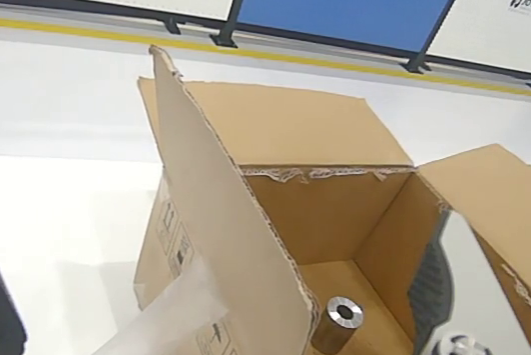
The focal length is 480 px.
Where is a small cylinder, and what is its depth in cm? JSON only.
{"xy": [342, 314], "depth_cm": 49.0}
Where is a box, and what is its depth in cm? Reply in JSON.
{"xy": [297, 197], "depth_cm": 48.9}
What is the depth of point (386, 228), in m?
0.567
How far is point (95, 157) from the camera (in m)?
1.638
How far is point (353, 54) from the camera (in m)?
3.069
